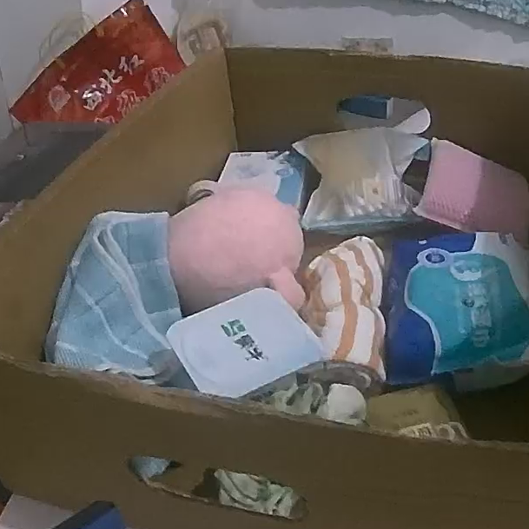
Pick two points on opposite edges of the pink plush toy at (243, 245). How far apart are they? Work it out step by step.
Real size ≈ 8.1 cm
Endpoints: (168, 249), (304, 243)
Size in pixels = √((304 - 168)² + (249 - 243)²) = 136 px
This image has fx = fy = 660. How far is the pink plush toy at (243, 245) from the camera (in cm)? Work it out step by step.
Depth = focal length × real size / size in pixels = 660 × 8.1 / 136 = 39.3 cm
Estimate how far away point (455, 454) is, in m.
0.214
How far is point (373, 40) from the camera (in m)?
1.732
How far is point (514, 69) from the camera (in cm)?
46.0
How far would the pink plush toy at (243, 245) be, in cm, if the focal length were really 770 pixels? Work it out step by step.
Depth = focal length × real size / size in pixels = 770 × 8.1 / 136 = 45.9 cm
